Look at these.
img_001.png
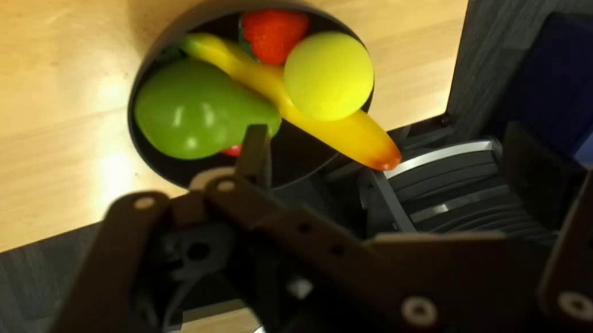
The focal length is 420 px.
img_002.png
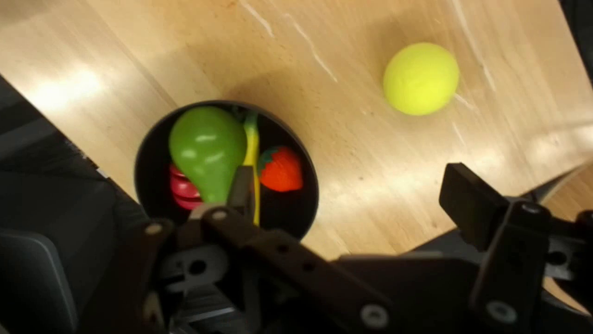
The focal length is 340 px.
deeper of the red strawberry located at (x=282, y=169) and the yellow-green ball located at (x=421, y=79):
The red strawberry.
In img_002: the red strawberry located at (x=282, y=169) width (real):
4 centimeters.
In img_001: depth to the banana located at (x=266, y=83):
30 centimeters.
